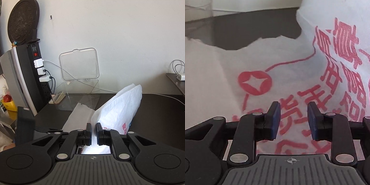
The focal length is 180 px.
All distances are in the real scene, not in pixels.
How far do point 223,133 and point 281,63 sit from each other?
0.25m

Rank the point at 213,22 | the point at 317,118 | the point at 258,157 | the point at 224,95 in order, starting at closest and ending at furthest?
the point at 258,157 → the point at 317,118 → the point at 224,95 → the point at 213,22

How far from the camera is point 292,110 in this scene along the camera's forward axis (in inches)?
10.35

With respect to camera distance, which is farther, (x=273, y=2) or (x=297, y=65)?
(x=273, y=2)

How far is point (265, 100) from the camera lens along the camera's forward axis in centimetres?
27.3

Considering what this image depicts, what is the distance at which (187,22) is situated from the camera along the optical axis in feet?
1.33

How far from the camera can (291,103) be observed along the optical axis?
0.889 feet

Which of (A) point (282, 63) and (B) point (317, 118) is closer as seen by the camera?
(B) point (317, 118)

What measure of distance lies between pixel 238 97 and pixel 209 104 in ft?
0.15

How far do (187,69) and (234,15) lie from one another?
228 millimetres

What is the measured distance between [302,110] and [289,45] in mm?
165

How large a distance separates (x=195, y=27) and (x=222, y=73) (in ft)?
0.60

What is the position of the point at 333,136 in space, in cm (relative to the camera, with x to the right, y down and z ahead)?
(2.5, 2.1, 8.0)

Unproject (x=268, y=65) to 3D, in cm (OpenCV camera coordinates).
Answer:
(-1.7, -4.9, 32.8)

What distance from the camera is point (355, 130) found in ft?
0.30

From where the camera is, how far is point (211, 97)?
0.879 ft

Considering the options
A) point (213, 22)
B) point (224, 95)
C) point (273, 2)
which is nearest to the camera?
point (224, 95)

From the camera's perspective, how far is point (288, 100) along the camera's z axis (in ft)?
0.90

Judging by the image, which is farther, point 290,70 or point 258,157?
point 290,70

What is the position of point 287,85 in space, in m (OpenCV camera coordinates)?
(0.016, -0.011, 0.295)

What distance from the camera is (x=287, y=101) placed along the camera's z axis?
0.27 meters

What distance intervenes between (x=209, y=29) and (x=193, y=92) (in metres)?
0.19

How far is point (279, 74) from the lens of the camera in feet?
1.03
